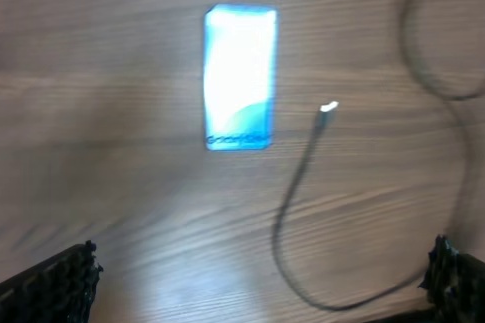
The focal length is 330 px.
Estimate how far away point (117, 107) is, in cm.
34.8
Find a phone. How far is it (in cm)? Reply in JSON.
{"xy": [241, 26], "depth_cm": 35.7}
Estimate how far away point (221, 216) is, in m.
0.398
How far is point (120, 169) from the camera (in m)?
0.360
